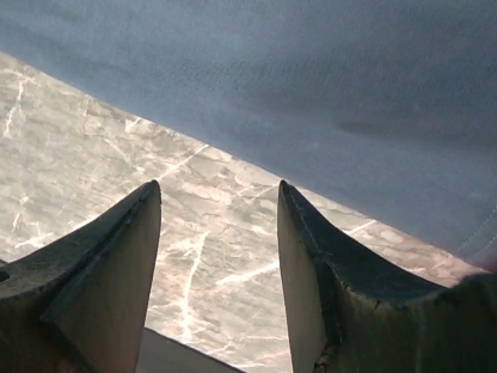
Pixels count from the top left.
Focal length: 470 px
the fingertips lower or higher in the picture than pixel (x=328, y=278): Higher
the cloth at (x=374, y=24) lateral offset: Right: 49 mm
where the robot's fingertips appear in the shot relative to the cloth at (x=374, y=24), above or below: Below
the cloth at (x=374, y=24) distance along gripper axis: 40 mm
